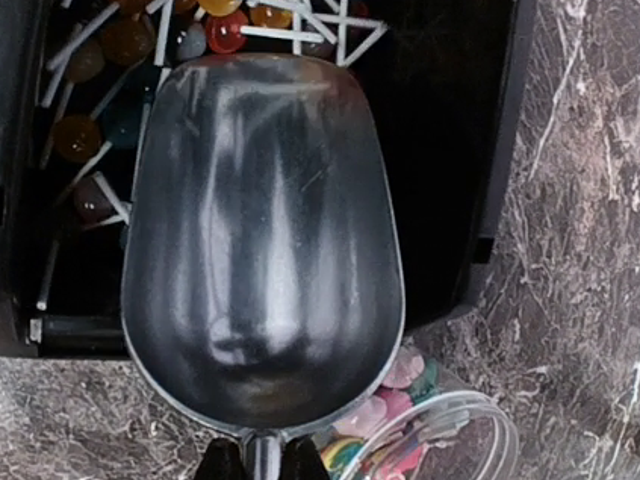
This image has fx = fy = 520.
Q1. Which half of the photo would a careless crop have to discard to lose the part of the black tray at (515, 59), right or left?
A: right
B: left
A1. A

Q2. Suppose two grippers wait at opposite side edges of the image. Which one, right or left, has the longer reach to the black tray at (515, 59)?
A: right
B: left
A2. B

